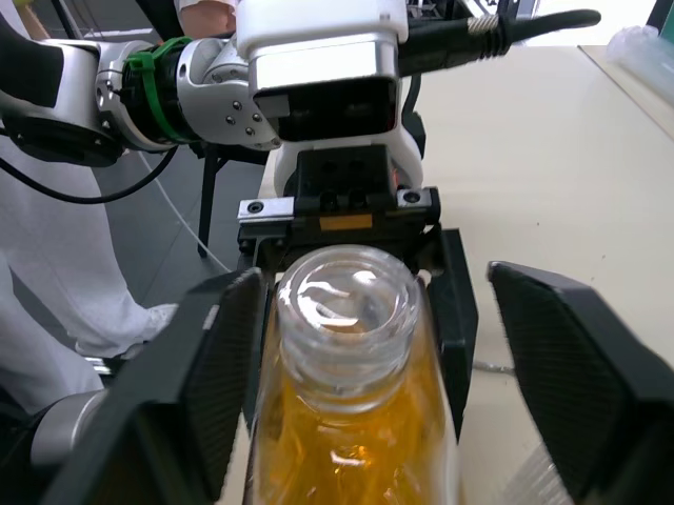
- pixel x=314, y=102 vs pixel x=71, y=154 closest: Pixel x=314, y=102.
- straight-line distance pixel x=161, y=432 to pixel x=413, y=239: 4.2 inches.
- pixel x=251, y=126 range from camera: 9.6 inches.
